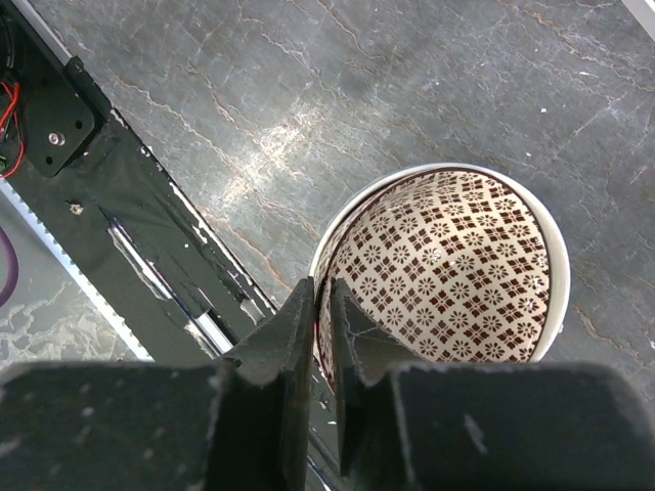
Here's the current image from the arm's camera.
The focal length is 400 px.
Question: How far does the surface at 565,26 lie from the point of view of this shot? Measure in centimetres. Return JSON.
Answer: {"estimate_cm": 22.0}

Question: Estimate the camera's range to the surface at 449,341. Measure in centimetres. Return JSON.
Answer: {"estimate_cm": 19.2}

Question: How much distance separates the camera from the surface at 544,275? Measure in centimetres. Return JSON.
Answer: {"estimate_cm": 18.2}

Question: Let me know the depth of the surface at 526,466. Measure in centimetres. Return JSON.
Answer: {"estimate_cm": 2.9}

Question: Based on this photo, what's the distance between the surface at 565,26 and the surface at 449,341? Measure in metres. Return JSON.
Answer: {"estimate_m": 0.186}

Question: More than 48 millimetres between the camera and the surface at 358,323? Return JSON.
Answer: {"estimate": true}

